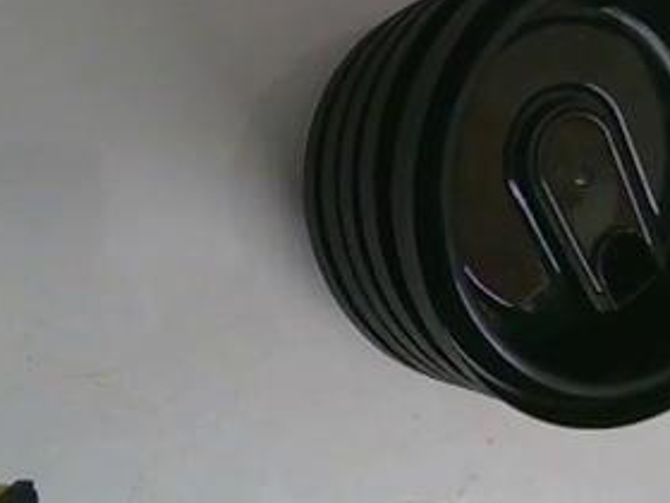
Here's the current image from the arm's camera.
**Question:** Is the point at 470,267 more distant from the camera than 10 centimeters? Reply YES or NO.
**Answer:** YES

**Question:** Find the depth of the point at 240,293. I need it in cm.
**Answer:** 21.4 centimeters

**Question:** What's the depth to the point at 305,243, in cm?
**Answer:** 21.8 centimeters

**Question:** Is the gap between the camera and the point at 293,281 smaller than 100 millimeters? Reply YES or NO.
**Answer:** NO

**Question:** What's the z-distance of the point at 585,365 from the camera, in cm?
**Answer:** 17.7 centimeters

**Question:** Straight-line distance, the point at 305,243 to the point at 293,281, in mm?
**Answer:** 9 millimeters

